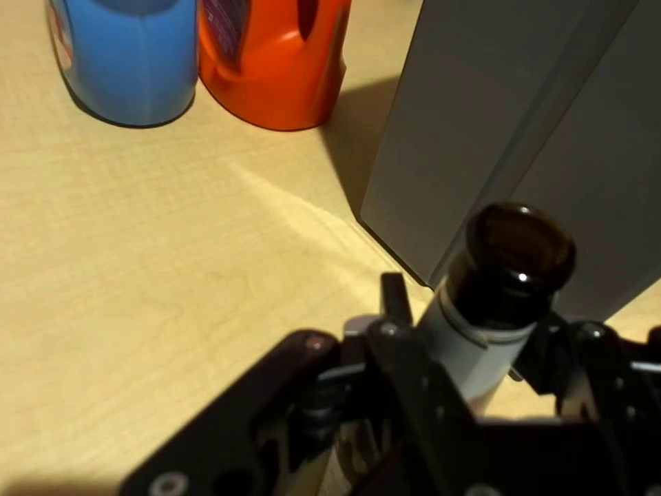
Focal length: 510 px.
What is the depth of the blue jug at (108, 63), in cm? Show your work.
Physical size: about 11.0 cm
Opposite edges: (58, 63), (196, 63)
Size in pixels = 196 - 58 = 138 px
Depth = focal length * physical size / size in pixels = 510 * 11.0 / 138 = 40.7 cm
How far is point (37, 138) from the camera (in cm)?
40.4
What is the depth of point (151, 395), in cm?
30.1
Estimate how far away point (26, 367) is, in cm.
29.3
